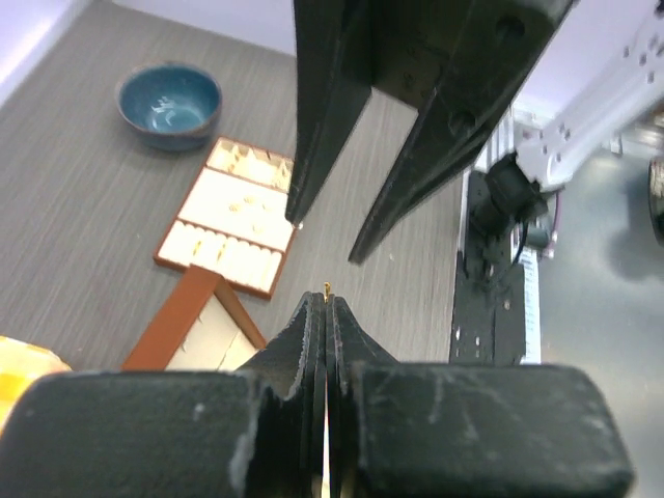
[request] Quick one: depth of point x=182, y=352?
(A) 57.4 cm (B) 15.9 cm (C) 30.2 cm (D) 109.0 cm
[reply] C
[request] Quick one: depth of point x=480, y=216?
(A) 167.3 cm (B) 60.3 cm (C) 100.4 cm (D) 36.2 cm
[reply] B
[request] Quick one: depth of point x=338, y=38?
(A) 13.6 cm (B) 25.2 cm
[reply] A
